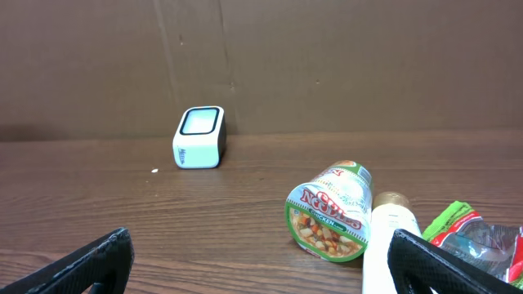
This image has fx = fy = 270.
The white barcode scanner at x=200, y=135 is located 42.7 cm from the end effector's fingertips.
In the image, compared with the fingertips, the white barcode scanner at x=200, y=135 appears higher.
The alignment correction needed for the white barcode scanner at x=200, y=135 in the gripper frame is 11.4 cm left and 12.0 cm down.
